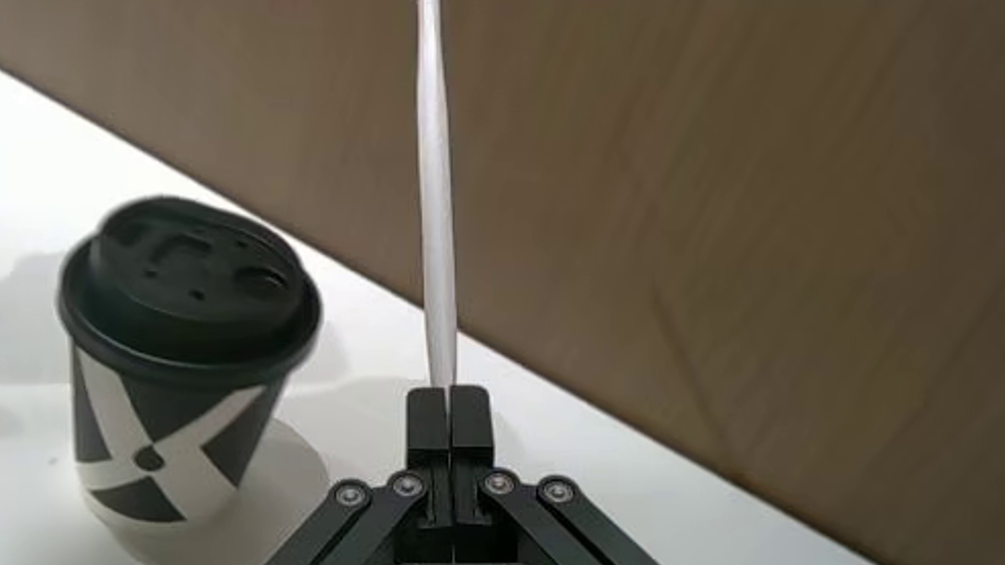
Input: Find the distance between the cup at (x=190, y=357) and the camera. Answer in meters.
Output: It's 0.244 meters away.
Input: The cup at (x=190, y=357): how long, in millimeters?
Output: I'd say 112 millimeters.
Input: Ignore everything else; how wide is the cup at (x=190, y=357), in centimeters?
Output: My estimate is 7.9 centimeters.
